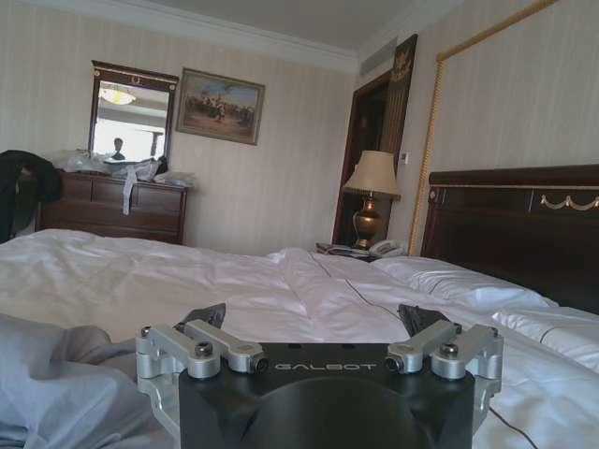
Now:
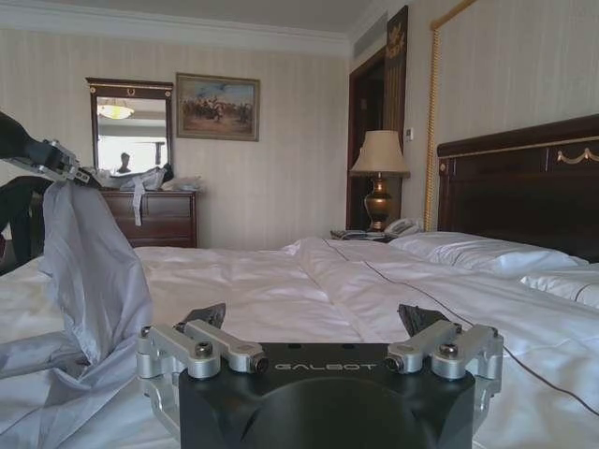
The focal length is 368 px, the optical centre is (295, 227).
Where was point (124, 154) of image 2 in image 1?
[117, 139]
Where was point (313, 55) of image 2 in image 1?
[320, 68]
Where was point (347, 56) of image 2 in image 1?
[354, 74]
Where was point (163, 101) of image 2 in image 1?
[166, 93]
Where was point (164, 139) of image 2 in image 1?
[162, 131]
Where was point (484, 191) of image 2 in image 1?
[469, 223]
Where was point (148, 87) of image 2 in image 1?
[153, 78]
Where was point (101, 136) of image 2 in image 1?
[99, 119]
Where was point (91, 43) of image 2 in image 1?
[101, 27]
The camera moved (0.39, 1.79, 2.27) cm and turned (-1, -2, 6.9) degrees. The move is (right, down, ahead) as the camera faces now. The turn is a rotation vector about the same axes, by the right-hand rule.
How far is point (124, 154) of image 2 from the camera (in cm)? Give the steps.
Same point in image 1: (117, 139)
Lens distortion: small
Without the rotation = (117, 139) rotated by (1, 2, -6.9) degrees = (122, 155)
Disparity in x = 122 - 124 = -2 px, too small to triangulate
Depth by eye: about 345.9 cm
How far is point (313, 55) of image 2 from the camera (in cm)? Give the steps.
Same point in image 1: (320, 68)
Lens distortion: small
Without the rotation = (320, 68) rotated by (1, 2, -6.9) degrees = (313, 57)
Disparity in y = 57 - 55 = 2 px, too small to triangulate
Depth by eye: about 380.0 cm
